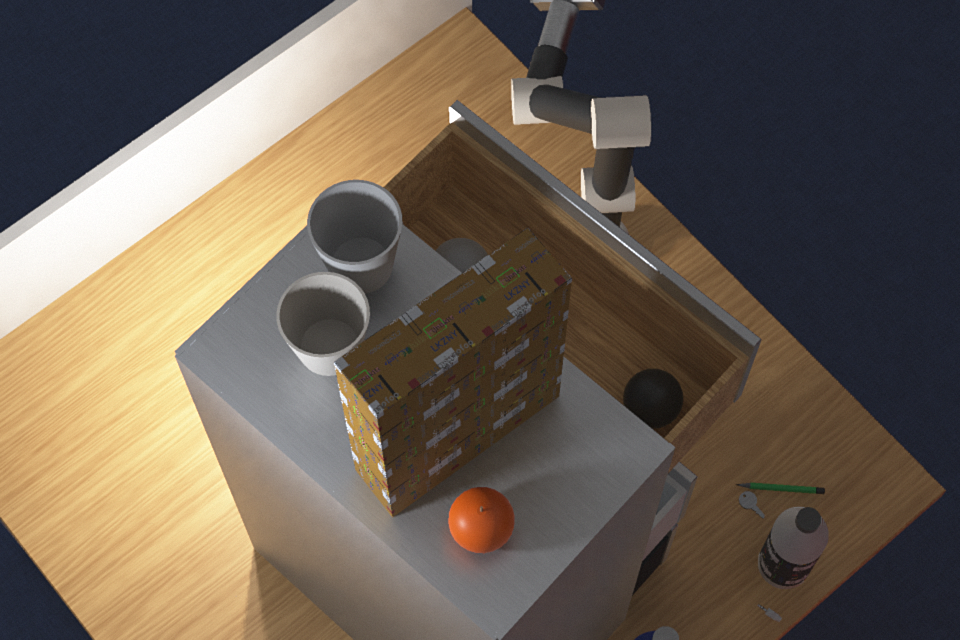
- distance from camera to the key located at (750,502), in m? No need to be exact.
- Approx. 2.4 m.
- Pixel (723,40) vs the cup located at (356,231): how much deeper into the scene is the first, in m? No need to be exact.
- Approx. 1.7 m.
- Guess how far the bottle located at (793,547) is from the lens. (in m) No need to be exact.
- Approx. 2.2 m.
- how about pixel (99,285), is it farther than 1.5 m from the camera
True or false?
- True.
